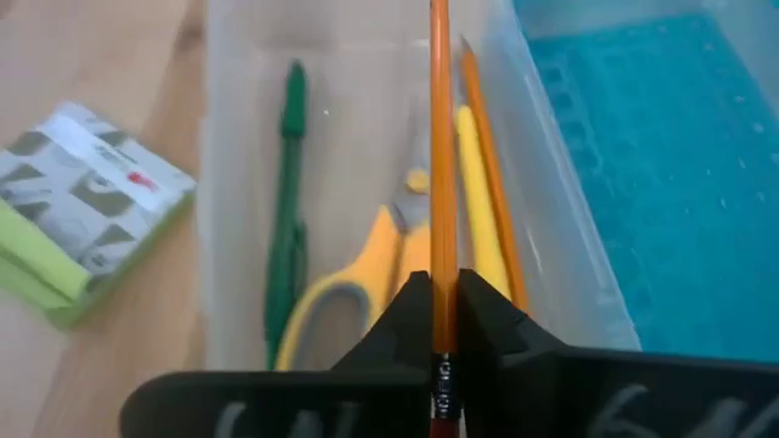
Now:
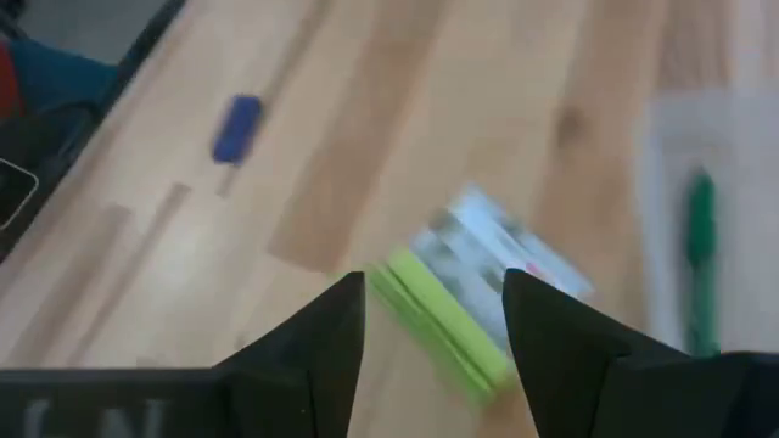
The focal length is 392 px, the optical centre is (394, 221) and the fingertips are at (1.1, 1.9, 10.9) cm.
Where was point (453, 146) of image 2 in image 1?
[54, 62]
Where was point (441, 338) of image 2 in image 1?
[5, 264]
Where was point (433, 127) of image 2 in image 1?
[29, 41]
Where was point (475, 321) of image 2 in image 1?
[50, 239]
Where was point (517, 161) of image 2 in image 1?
[132, 72]
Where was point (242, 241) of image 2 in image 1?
out of view
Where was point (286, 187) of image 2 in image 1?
out of view
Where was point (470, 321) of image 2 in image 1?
[44, 240]
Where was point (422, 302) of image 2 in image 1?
out of view
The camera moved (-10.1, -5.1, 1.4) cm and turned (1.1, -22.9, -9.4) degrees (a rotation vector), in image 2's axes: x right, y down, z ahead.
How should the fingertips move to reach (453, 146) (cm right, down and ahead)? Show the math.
In image 1: (54, 62)
Lens distortion: small
Without the rotation = (54, 62) rotated by (-1.1, 22.9, 9.4) degrees = (289, 70)
Parallax in x = 289 − 453 = -164 px
Pixels from centre = 289 − 394 = -105 px
Depth = (focal length × move right − pixels from centre × move ahead) ÷ parallax = (392 × (-10.1) − (-105) × 1.4) ÷ (-164) = (-3959.2 − (-147)) ÷ (-164) = -3812.2 ÷ (-164) = 23.2 cm
Right of the camera = (x − centre x) × depth ÷ focal length = (453 − 394) × 23.2 ÷ 392 = 3.5 cm
Down from the camera = (y − centre y) × depth ÷ focal length = (146 − 221) × 23.2 ÷ 392 = -4.4 cm
Offset = (right, down, depth) − fingertips = (3.5, -4.4, 23.2) − (1.1, 1.9, 10.9) = (2.4, -6.3, 12.3) cm
Between the fingers? no
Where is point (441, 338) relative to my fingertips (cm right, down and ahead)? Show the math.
In image 1: (5, 264)
Lens distortion: small
Without the rotation = (5, 264) rotated by (-1.1, 22.9, 9.4) degrees = (234, 223)
Parallax in x = 234 − 441 = -207 px
Pixels from centre = 234 − 394 = -160 px
Depth = (focal length × move right − pixels from centre × move ahead) ÷ parallax = (392 × (-10.1) − (-160) × 1.4) ÷ (-207) = (-3959.2 − (-224)) ÷ (-207) = -3735.2 ÷ (-207) = 18.0 cm
Right of the camera = (x − centre x) × depth ÷ focal length = (441 − 394) × 18.0 ÷ 392 = 2.2 cm
Down from the camera = (y − centre y) × depth ÷ focal length = (338 − 221) × 18.0 ÷ 392 = 5.4 cm
Offset = (right, down, depth) − fingertips = (2.2, 5.4, 18.0) − (1.1, 1.9, 10.9) = (1.1, 3.5, 7.1) cm
Between the fingers? no
